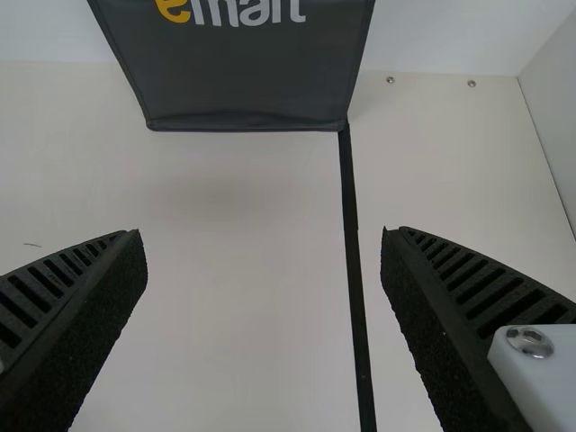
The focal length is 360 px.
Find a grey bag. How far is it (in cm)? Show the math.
Location: (243, 81)
Opposite edges: (121, 66), (359, 66)
Span in pixels = 359 - 121 = 238 px
Real span ≈ 29.0 cm
Distance from the camera = focal length · real span / span in pixels = 360 · 29.0 / 238 = 43.9 cm
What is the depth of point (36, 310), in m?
0.07
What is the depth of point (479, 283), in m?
0.08
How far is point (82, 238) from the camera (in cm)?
45.0
